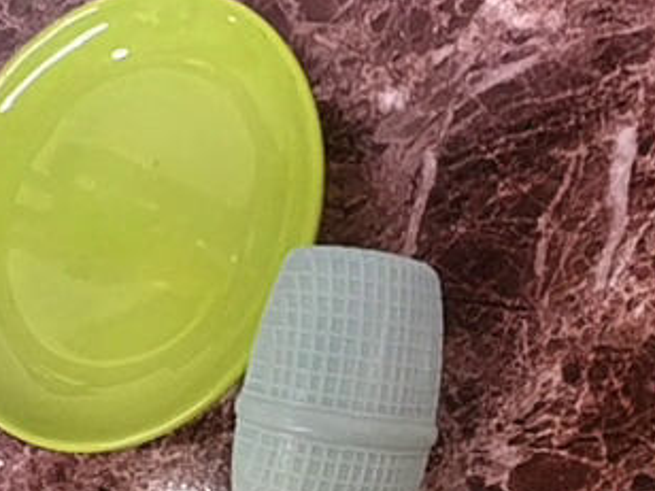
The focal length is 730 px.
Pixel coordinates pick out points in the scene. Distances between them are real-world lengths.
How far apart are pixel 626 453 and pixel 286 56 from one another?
0.445ft

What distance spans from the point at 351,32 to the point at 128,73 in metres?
0.077

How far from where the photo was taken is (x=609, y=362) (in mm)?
165

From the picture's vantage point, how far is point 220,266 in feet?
0.661

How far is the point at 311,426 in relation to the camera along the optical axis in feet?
0.471

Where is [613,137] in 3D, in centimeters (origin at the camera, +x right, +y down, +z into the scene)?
(7.4, -2.6, 17.7)

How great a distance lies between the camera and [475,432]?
173mm

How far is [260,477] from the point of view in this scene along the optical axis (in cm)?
14.7

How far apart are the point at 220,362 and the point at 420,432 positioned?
6.0 centimetres

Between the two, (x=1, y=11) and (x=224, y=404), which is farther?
(x=1, y=11)

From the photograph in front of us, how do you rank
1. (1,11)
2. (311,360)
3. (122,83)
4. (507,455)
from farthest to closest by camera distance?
(1,11) → (122,83) → (507,455) → (311,360)

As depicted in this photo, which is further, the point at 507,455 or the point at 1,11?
the point at 1,11

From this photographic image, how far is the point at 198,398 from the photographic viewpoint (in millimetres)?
184

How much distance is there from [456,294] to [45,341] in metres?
0.128

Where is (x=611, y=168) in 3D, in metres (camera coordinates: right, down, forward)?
(0.072, -0.018, 0.176)

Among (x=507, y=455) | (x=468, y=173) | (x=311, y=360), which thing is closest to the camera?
(x=311, y=360)

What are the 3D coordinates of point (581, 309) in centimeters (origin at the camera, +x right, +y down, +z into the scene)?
(6.2, 1.6, 17.1)

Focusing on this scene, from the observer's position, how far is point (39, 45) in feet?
0.780

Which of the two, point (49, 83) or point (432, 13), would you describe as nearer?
point (432, 13)

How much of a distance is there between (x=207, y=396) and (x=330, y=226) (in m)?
0.057

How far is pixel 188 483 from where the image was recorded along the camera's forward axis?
19.6 cm

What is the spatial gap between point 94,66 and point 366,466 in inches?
6.52

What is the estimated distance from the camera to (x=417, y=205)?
0.193 metres
